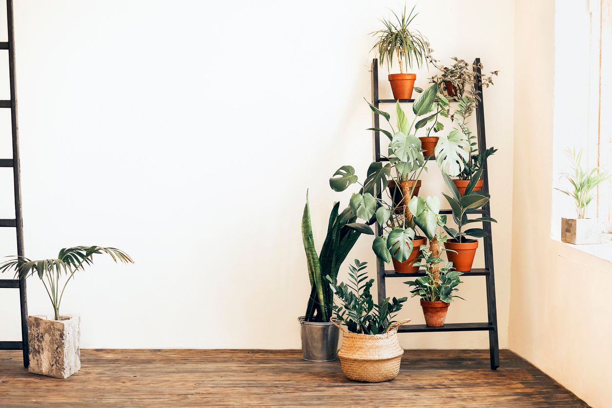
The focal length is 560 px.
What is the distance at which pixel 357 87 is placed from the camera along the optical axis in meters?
3.59

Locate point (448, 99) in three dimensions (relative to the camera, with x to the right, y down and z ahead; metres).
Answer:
(0.89, -0.65, 3.48)

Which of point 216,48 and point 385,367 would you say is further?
point 216,48

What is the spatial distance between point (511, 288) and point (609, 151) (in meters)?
1.11

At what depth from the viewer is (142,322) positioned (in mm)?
3635

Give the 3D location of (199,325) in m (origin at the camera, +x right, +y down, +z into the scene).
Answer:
(-0.69, 0.79, 3.64)

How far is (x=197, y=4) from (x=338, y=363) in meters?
2.38

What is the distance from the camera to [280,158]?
3605mm

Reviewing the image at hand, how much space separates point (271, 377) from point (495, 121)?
2.11 m

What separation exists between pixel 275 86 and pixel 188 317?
5.21ft

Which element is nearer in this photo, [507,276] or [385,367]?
[385,367]

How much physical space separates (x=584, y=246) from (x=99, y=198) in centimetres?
283

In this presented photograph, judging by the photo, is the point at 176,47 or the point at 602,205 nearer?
the point at 602,205

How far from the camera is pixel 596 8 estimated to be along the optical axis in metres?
3.00

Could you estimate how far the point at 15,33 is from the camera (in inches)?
139

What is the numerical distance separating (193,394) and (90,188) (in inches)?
60.4

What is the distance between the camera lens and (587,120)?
304cm

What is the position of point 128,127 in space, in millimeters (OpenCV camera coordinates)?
(-1132, -489, 3572)

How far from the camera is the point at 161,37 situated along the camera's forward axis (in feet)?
11.6

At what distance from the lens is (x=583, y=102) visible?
304 cm

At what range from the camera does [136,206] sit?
361cm
